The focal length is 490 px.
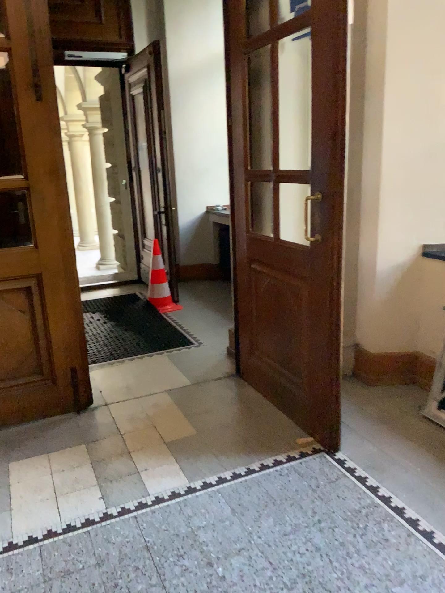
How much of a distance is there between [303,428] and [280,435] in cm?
15

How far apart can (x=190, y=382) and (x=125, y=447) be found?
34.0 inches

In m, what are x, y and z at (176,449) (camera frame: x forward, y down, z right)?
(2.65, 0.86, -0.24)

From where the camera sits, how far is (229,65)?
2.96 meters

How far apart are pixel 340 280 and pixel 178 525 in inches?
74.5

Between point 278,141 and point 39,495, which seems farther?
point 278,141

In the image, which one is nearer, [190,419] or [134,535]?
[134,535]

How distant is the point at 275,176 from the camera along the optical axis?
278 centimetres

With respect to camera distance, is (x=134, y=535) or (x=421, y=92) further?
(x=421, y=92)

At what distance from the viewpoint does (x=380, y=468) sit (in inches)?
95.7

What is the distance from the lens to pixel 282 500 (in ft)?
7.34

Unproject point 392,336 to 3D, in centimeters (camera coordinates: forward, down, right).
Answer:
(329, 31, 113)

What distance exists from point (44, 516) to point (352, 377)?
210 centimetres

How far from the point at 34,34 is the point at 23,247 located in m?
1.11

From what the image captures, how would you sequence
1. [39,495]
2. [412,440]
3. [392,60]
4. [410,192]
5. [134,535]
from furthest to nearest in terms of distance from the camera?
1. [410,192]
2. [392,60]
3. [412,440]
4. [39,495]
5. [134,535]

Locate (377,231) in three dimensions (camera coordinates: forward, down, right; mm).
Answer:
(3133, -370, 990)

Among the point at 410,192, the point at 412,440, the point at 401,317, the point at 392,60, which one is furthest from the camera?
the point at 401,317

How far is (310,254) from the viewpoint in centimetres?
250

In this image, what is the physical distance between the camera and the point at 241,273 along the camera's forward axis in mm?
3240

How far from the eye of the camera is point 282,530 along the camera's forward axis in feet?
6.74

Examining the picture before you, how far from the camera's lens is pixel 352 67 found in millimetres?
2684

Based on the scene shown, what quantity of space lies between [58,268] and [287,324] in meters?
1.36

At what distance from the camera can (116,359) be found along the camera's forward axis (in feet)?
12.8
